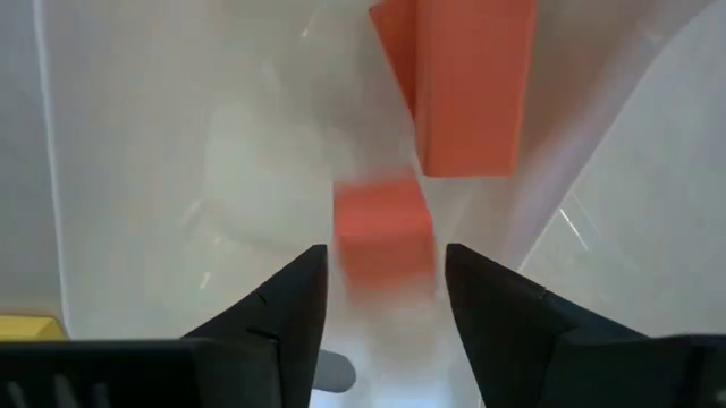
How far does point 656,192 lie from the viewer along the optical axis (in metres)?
0.18

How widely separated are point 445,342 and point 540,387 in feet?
0.54

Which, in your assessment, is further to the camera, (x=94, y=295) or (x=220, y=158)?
(x=94, y=295)

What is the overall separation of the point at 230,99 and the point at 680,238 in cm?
23.4

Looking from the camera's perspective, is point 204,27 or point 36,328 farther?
point 36,328

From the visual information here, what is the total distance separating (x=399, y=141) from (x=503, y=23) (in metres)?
0.07

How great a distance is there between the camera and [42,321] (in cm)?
23.1

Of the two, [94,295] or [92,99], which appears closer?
[92,99]

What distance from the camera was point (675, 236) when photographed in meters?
0.19

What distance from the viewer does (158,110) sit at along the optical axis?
17.0 centimetres

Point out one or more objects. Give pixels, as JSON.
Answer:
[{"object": "blurry red block", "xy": [383, 236]}]

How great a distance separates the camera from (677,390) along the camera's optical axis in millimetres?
40

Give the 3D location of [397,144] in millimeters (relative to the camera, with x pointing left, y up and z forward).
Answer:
(-17, 26, 171)

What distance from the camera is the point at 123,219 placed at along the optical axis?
0.20 m

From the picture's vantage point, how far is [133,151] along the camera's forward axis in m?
0.18

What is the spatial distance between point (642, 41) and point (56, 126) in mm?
265

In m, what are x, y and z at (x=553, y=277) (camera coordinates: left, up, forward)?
(-0.106, -0.042, 0.202)

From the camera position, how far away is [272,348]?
5.8 cm
